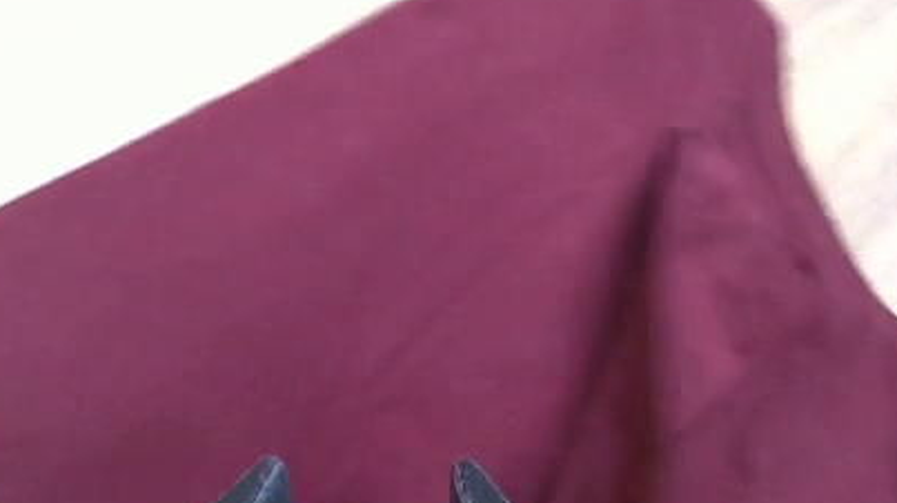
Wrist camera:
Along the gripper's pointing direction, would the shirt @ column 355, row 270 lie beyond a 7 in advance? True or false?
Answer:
False.
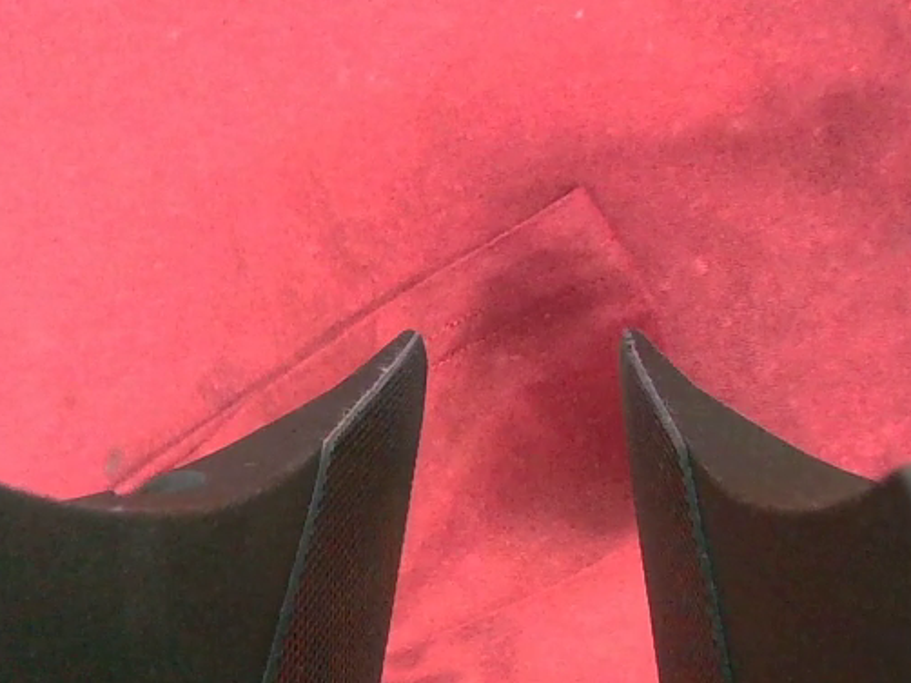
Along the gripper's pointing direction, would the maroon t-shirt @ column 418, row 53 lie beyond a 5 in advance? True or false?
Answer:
False.
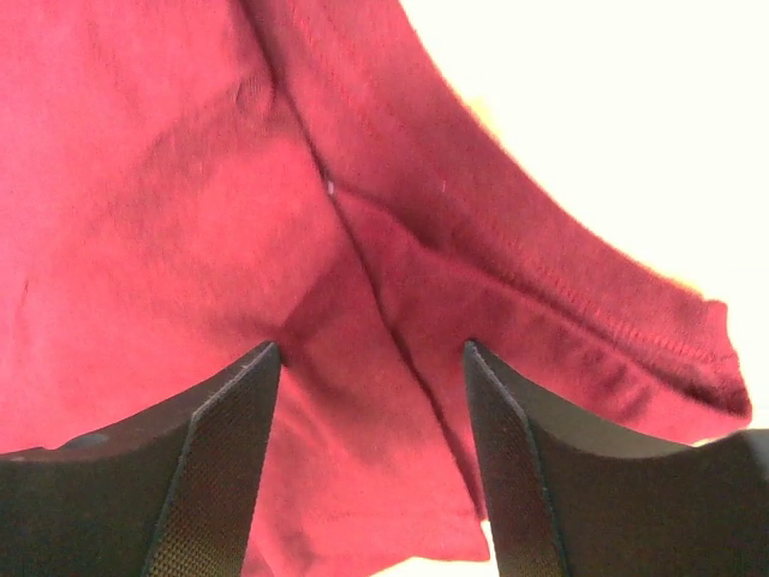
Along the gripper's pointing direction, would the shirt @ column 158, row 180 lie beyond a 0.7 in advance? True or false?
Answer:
True.
